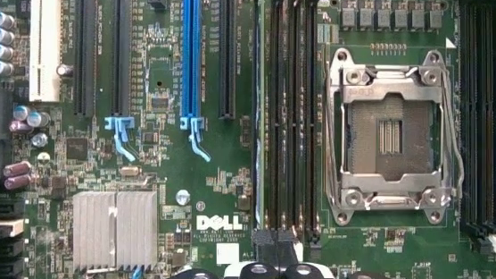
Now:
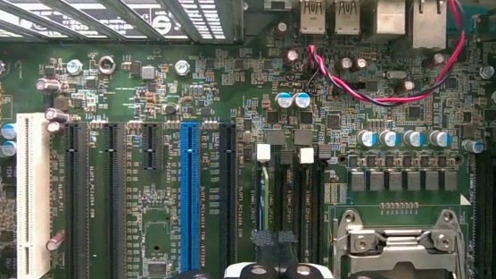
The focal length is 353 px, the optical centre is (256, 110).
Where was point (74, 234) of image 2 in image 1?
[83, 64]
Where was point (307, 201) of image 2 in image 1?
[301, 40]
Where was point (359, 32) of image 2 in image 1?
out of view
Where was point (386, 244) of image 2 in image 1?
[376, 77]
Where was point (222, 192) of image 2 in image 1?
[222, 27]
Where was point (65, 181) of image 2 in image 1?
[75, 16]
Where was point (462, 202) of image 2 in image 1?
[447, 45]
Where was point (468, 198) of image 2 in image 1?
[453, 42]
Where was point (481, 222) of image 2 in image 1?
[465, 62]
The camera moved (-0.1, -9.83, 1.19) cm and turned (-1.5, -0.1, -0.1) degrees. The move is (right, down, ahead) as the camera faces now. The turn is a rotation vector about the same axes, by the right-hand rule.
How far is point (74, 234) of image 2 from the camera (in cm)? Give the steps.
In image 1: (83, 64)
Lens distortion: small
Corrected for the turn = (83, 64) rotated by (1.5, 0.1, 0.1) degrees = (83, 54)
Disparity in y = 54 - 234 = -180 px
Pixels from centre = 54 - 110 = -56 px
Depth = (focal length × move down - pixels from centre × move ahead) / disparity = (353 × (-9.83) - (-56) × 1.19) / (-180) = (-3469.99 - (-66.64)) / (-180) = -3403.35 / (-180) = 18.9 cm
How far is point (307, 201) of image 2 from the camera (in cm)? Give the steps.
In image 1: (301, 40)
Lens distortion: small
Corrected for the turn = (301, 40) rotated by (1.5, 0.1, 0.1) degrees = (302, 30)
Disparity in y = 30 - 201 = -171 px
Pixels from centre = 30 - 110 = -80 px
Depth = (focal length × move down - pixels from centre × move ahead) / disparity = (353 × (-9.83) - (-80) × 1.19) / (-171) = (-3469.99 - (-95.2)) / (-171) = -3374.79 / (-171) = 19.7 cm
